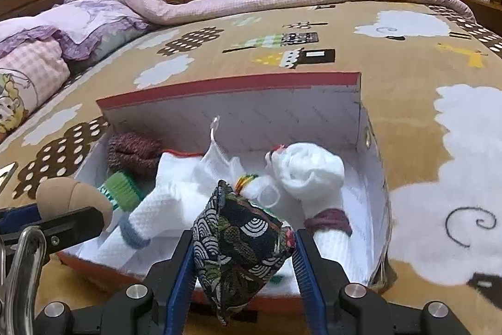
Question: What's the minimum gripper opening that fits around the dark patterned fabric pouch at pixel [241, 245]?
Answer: around 1.3 inches

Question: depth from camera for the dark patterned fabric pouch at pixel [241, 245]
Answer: around 3.7 inches

